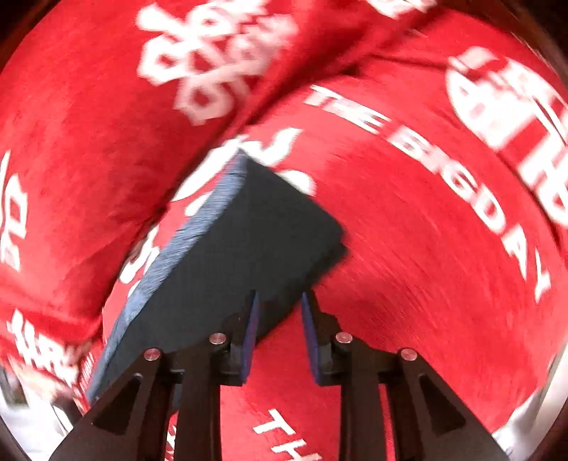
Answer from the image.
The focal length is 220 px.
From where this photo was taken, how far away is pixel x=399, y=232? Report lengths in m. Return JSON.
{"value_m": 0.159}
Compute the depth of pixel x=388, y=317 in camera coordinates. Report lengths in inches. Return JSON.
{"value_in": 5.8}
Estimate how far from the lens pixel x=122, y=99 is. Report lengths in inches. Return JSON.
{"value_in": 6.2}
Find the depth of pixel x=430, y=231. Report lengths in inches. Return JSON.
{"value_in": 5.8}
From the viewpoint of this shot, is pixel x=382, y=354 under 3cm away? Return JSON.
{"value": false}
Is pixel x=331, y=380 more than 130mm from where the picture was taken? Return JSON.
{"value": false}
